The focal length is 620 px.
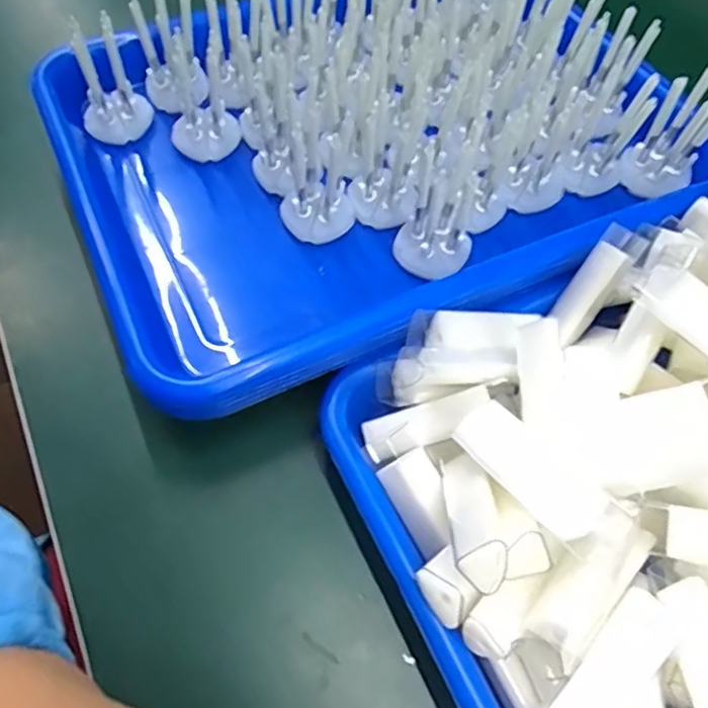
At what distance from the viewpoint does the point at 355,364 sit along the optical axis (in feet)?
0.924

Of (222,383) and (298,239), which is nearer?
(222,383)

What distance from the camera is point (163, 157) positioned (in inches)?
13.94

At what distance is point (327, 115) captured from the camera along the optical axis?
1.082ft

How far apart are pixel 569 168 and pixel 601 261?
8.0cm

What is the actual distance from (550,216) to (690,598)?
0.198 m

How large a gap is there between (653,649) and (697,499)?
0.174ft

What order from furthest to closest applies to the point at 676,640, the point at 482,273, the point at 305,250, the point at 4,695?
the point at 305,250
the point at 482,273
the point at 676,640
the point at 4,695

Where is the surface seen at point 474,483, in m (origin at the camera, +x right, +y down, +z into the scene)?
(0.046, 0.049, 0.246)

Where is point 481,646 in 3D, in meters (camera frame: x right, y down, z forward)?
(0.043, 0.100, 0.224)

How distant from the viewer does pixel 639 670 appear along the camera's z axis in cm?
21.5

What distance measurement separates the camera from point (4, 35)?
53.3 cm

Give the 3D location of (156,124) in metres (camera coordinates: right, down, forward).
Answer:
(-0.118, -0.136, 0.355)

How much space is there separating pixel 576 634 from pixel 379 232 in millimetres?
203

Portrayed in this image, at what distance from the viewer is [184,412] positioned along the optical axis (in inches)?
10.20

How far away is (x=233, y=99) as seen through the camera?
14.51 inches

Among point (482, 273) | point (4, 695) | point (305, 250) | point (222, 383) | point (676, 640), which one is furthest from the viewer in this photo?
point (305, 250)

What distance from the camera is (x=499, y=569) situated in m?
0.214

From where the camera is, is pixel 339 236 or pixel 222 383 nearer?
pixel 222 383

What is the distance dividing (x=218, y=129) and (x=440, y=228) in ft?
0.439

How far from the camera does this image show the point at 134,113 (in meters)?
0.340

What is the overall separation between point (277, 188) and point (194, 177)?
5.6 cm

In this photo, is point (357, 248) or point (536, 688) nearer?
point (536, 688)
